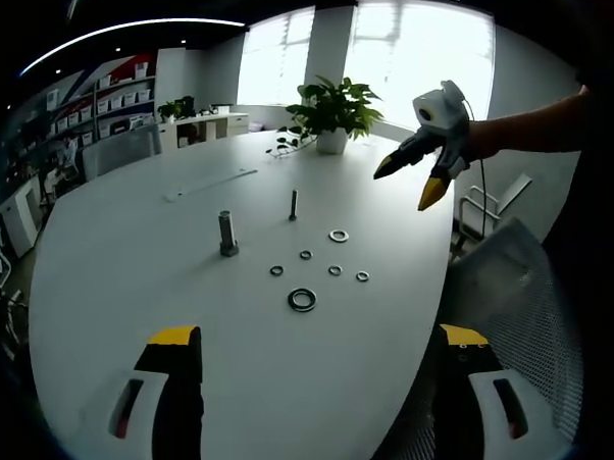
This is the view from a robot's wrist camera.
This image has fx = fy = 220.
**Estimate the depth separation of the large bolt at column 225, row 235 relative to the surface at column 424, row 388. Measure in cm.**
14.0 centimetres behind.

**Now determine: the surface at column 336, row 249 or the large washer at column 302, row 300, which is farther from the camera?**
The surface at column 336, row 249 lies farther out.

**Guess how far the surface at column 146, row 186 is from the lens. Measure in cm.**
Maybe 51.5 centimetres.

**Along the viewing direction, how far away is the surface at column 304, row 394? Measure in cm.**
It's roughly 16.0 centimetres from the lens.

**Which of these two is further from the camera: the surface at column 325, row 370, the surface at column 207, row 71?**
The surface at column 207, row 71, I'd say.

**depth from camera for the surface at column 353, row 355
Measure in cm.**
Its depth is about 19.9 centimetres.

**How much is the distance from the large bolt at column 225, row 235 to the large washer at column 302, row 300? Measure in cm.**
14.4 centimetres or so.

